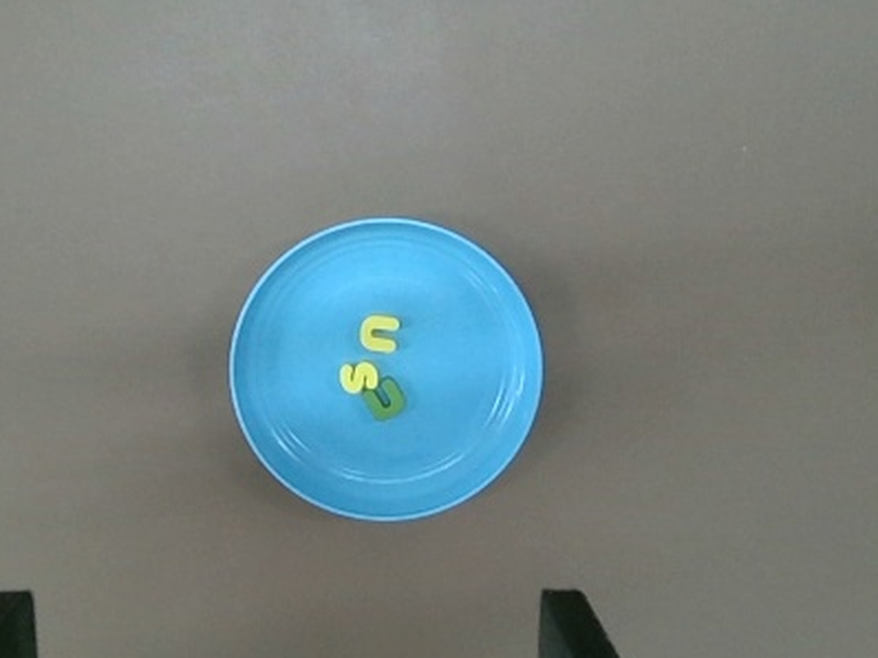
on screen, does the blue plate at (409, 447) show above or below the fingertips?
above
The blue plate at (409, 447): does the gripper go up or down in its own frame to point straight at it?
down
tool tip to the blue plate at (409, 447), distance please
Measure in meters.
0.405 m
